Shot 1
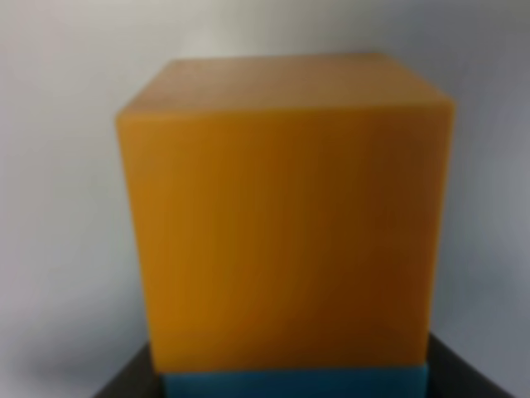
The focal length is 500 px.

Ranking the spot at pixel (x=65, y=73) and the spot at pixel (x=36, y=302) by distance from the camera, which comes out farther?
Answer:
the spot at pixel (x=36, y=302)
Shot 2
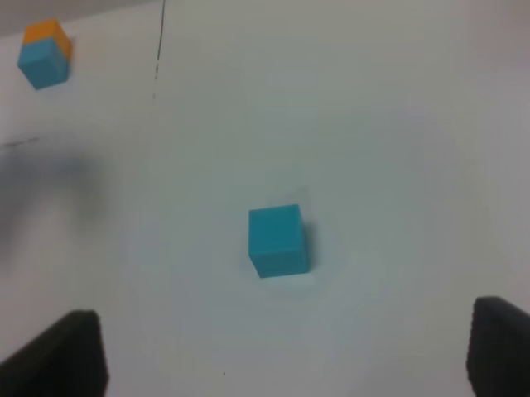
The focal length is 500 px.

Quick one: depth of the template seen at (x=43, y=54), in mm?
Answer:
around 582 mm
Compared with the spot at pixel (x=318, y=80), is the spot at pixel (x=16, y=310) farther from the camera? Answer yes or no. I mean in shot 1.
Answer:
yes
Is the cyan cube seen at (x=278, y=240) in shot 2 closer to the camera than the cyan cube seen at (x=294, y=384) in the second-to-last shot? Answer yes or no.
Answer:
no
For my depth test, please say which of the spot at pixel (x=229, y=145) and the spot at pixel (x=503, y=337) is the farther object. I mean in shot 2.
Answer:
the spot at pixel (x=229, y=145)
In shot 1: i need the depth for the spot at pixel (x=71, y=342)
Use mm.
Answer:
around 146 mm
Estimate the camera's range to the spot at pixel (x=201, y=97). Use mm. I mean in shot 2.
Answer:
around 546 mm
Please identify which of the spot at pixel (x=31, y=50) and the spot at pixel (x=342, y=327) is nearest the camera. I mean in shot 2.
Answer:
the spot at pixel (x=342, y=327)
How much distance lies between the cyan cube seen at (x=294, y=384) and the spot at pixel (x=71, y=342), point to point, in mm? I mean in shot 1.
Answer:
around 78 mm
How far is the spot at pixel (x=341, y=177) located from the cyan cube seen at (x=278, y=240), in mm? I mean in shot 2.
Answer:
around 106 mm
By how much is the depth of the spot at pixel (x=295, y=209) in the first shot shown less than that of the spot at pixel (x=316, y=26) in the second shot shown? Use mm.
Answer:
501 mm
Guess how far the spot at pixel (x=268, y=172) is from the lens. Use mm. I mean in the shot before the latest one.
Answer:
around 77 mm
